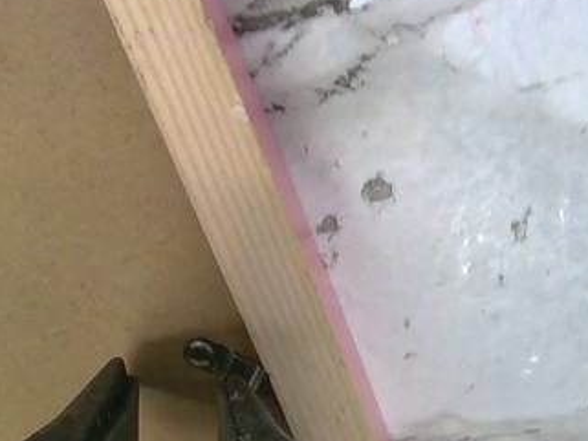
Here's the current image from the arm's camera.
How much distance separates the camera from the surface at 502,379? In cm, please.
around 15.8cm
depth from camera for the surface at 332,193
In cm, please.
around 14.7cm
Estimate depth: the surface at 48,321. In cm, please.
around 15.4cm
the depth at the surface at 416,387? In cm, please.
around 15.9cm
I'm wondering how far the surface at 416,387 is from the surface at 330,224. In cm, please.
around 4.2cm
